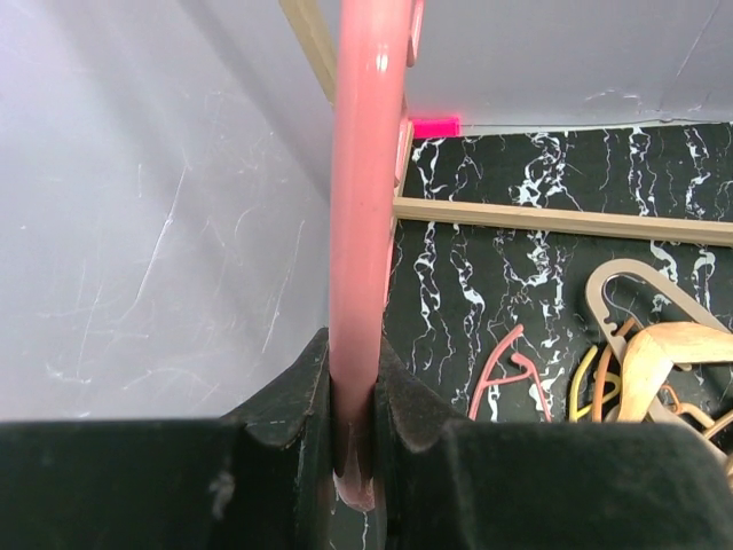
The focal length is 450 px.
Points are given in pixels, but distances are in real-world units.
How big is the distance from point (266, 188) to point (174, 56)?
0.155 m

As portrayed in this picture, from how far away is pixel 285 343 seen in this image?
0.511m

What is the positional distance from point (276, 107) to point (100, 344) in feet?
0.931

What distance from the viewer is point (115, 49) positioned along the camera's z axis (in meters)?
0.259

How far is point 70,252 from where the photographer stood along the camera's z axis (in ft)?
0.805

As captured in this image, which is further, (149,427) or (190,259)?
(190,259)

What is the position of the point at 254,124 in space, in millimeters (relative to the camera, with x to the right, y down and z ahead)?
(-94, -140, 409)

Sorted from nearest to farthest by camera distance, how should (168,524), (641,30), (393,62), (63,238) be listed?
1. (168,524)
2. (393,62)
3. (63,238)
4. (641,30)

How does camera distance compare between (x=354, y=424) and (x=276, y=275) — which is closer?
(x=354, y=424)

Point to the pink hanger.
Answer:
[364, 229]

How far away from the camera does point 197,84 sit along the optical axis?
32.9cm

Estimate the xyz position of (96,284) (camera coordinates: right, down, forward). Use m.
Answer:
(-0.155, 0.004, 0.264)

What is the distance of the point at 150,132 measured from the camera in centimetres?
29.1

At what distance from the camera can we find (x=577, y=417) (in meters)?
0.482

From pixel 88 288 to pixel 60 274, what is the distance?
20 millimetres

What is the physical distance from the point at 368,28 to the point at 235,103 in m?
0.336

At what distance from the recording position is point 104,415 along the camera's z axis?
10.96 inches

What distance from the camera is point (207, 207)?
14.07 inches
